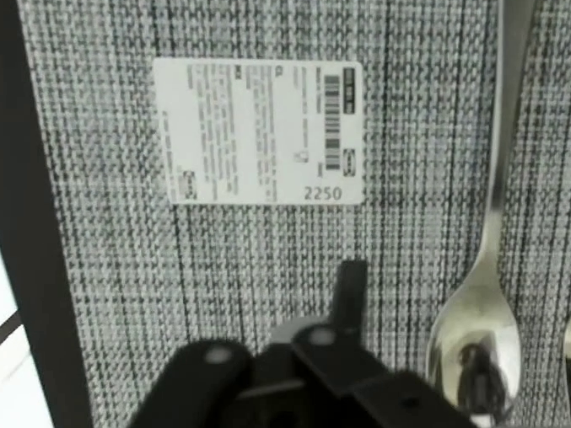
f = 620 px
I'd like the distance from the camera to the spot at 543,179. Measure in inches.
Approximately 7.4 inches.
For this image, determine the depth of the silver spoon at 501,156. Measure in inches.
Approximately 7.3 inches.
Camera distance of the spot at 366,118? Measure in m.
Approximately 0.187 meters.
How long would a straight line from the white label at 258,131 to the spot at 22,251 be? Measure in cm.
Approximately 8.7 centimeters.
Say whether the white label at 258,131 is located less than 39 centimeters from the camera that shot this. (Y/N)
Y.
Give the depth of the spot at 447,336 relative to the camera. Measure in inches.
Approximately 8.2 inches.
